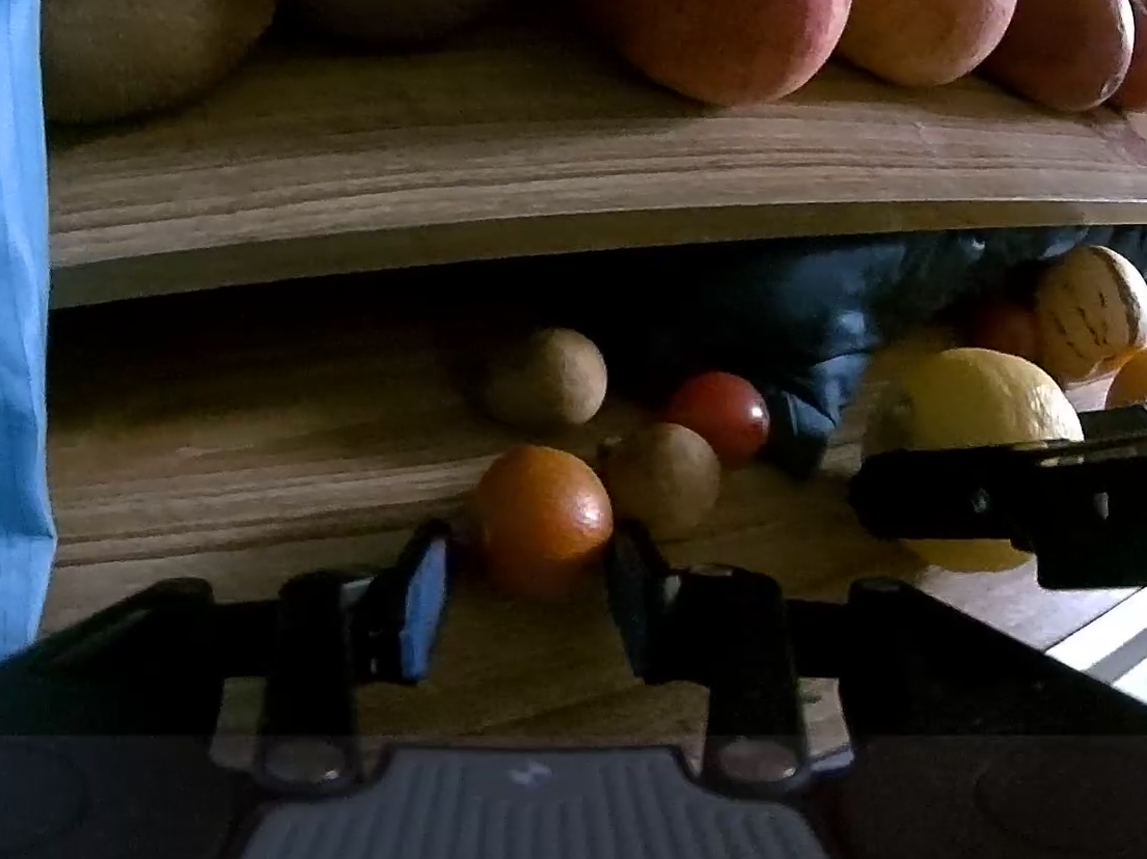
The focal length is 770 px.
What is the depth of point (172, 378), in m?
0.186
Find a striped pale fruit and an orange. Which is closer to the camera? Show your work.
Striped pale fruit: at (1093, 303), depth ~ 20.2 cm
Orange: at (539, 504), depth ~ 14.5 cm
Compare the depths: 14.5 < 20.2
Answer: orange
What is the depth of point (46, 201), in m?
0.117
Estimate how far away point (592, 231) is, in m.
0.153
